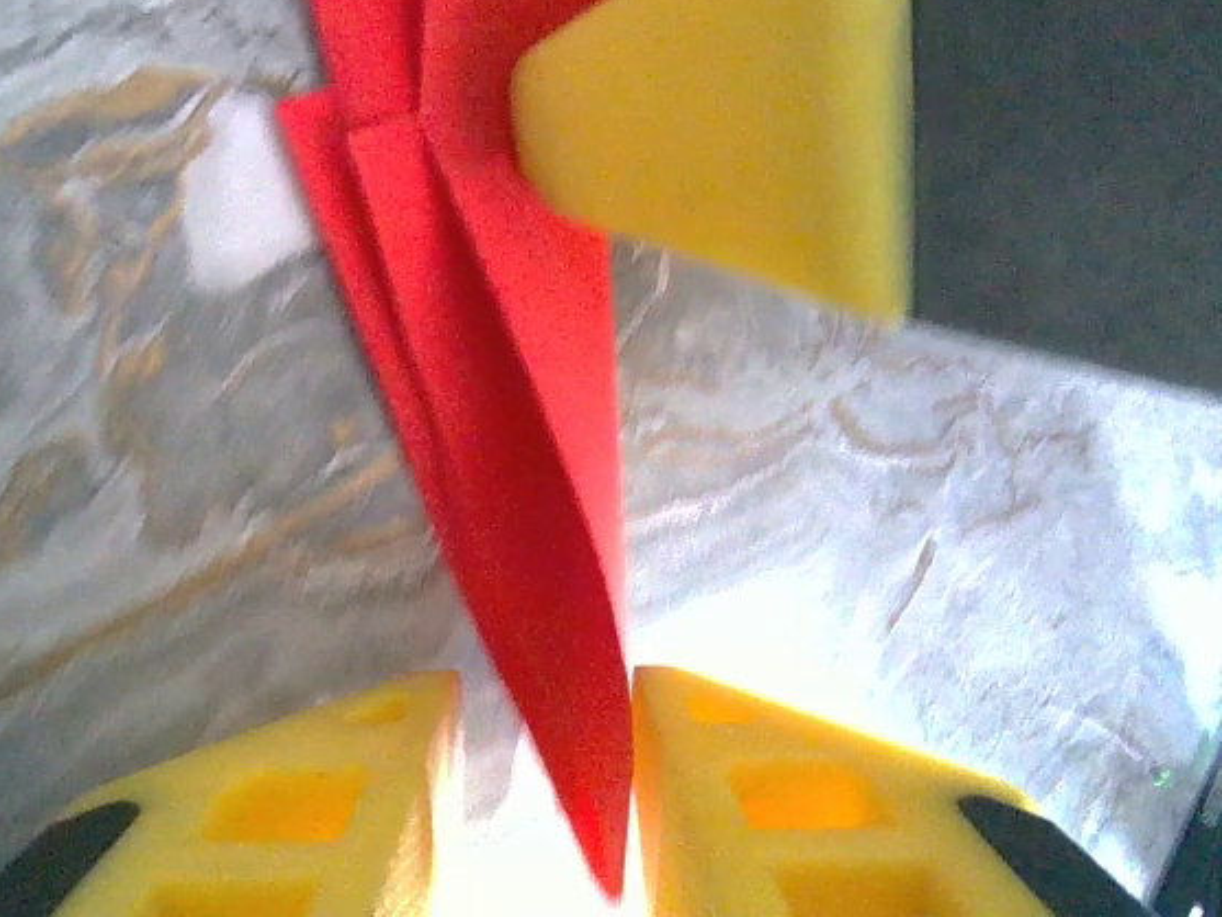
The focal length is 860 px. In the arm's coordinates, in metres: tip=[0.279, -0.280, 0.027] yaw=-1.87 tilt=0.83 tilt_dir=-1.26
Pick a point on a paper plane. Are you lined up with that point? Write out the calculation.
Paper plane: at (499, 413)
Going straight down, the gripper lands at: (490, 693)
Error right in the picture ≈ -0.001 m
Error up in the picture ≈ 0.033 m
Picture right, in the arm's axes = (cos(yaw), sin(yaw)) = (cos(-1.87), sin(-1.87)) = (-0.295, -0.956)
Picture up, in the arm's axes = (-sin(yaw), cos(yaw)) = (0.956, -0.295)
Move = error right * picture right + error up * picture up = -0.001 * (-0.295, -0.956) + 0.033 * (0.956, -0.295) = (0.032, -0.009) m
Target = tip + move = (0.279, -0.280) + (0.032, -0.009) = (0.311, -0.289) m
Length of the move = sqrt(0.032^2 + (-0.009)^2) = 0.033 m
Lined up (within 0.02 m)? 0.033 >= 0.02, so no
